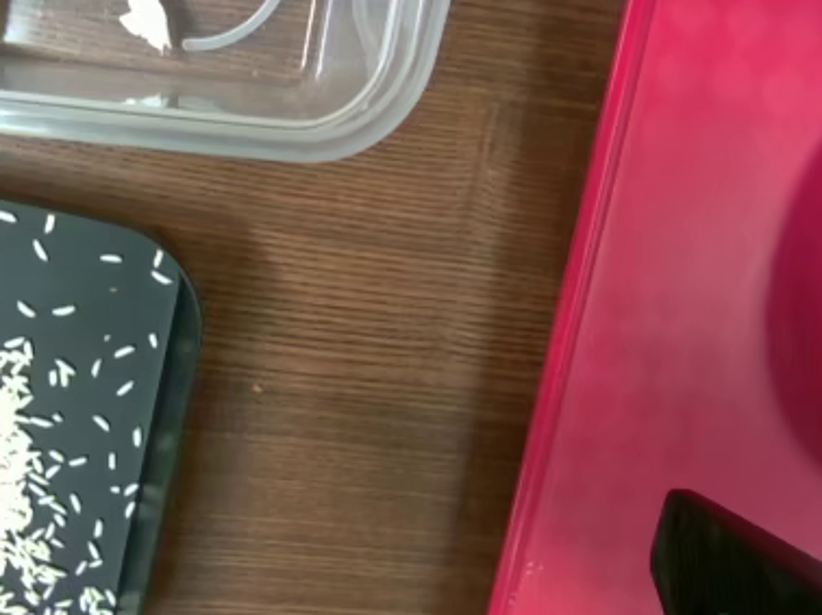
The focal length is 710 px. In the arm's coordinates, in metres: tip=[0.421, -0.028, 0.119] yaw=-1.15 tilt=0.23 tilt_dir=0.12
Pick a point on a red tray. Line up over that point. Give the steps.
Red tray: pixel (818, 27)
Going straight down, the gripper lands at: (286, 289)
Error right in the picture ≈ 0.161 m
Error up in the picture ≈ 0.081 m
Picture right, in the arm's axes = (cos(yaw), sin(yaw)) = (cos(-1.15), sin(-1.15)) = (0.408, -0.913)
Picture up, in the arm's axes = (-sin(yaw), cos(yaw)) = (0.913, 0.408)
Move = error right × picture right + error up × picture up = 0.161 × (0.408, -0.913) + 0.081 × (0.913, 0.408) = (0.140, -0.114) m
Goal = tip + move = (0.421, -0.028) + (0.140, -0.114) = (0.561, -0.142) m
Distance to move = √(0.140² + (-0.114)²) = 0.181 m
Lined up before the move (within 0.02 m)? 0.181 ≥ 0.02, so no
